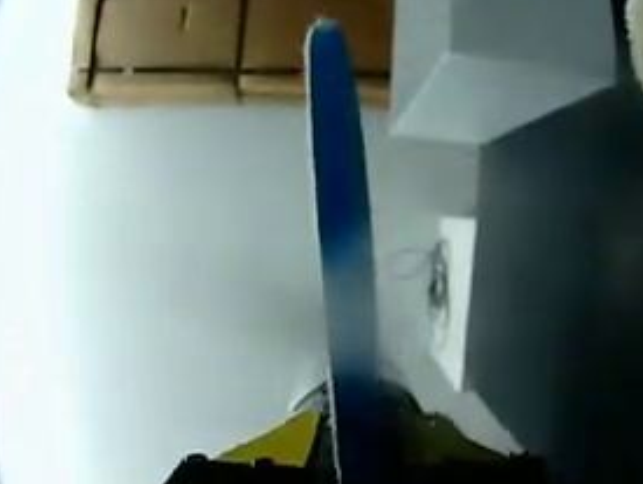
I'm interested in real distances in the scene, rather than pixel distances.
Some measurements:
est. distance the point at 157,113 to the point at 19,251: 0.73 meters
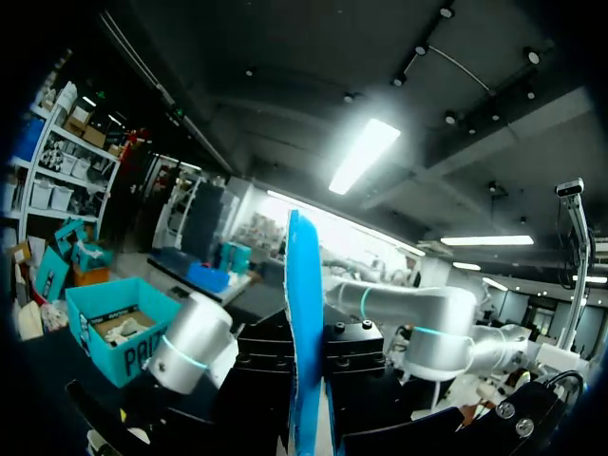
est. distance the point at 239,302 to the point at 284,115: 2.86 meters
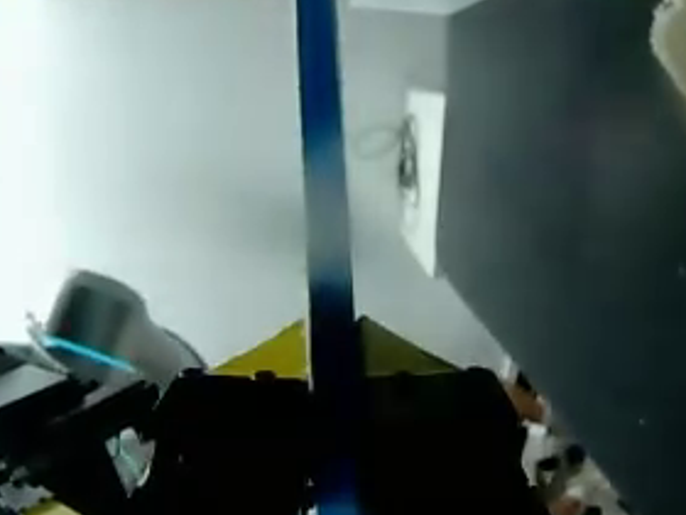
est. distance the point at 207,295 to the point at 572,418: 1.41 meters
